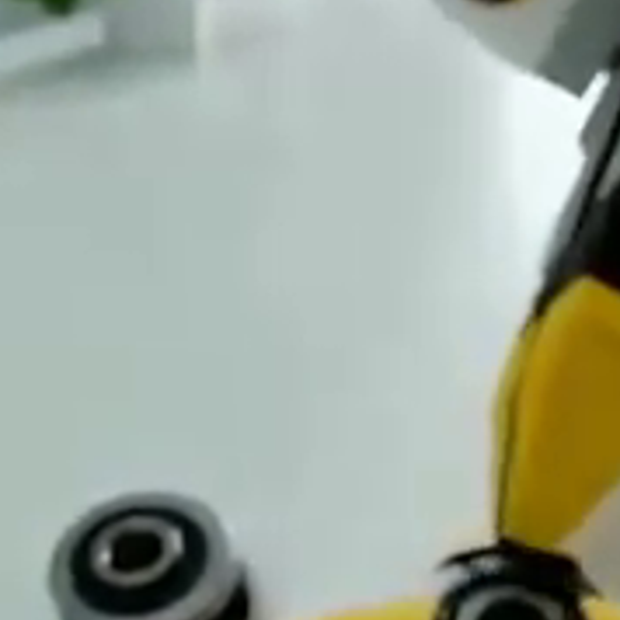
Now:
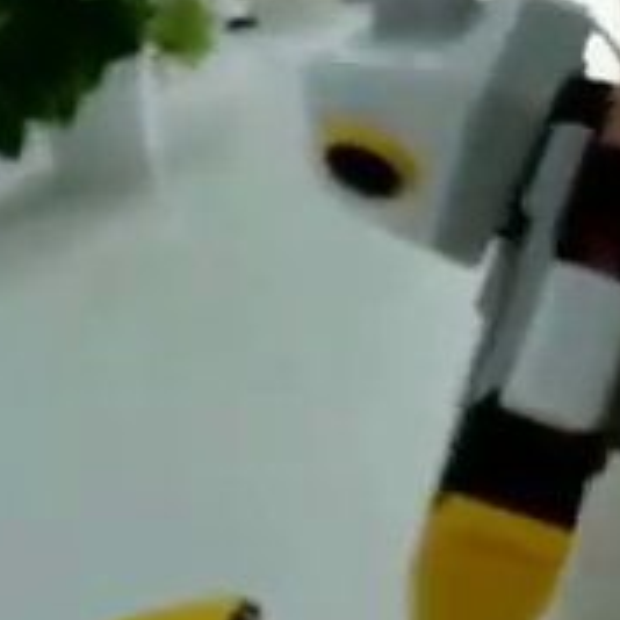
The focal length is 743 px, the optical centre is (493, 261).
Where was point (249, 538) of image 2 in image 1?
[233, 352]
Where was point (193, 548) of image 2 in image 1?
[165, 354]
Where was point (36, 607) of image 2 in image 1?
out of view
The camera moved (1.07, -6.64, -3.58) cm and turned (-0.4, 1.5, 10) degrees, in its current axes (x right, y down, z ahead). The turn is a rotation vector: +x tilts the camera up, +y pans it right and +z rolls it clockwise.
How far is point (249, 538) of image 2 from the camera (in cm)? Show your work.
Match in image 1: (233, 352)
Lens distortion: too large to triangulate
Estimated depth: about 27.1 cm
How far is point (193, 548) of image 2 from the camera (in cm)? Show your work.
Match in image 1: (165, 354)
Lens distortion: too large to triangulate
Estimated depth: about 26.7 cm
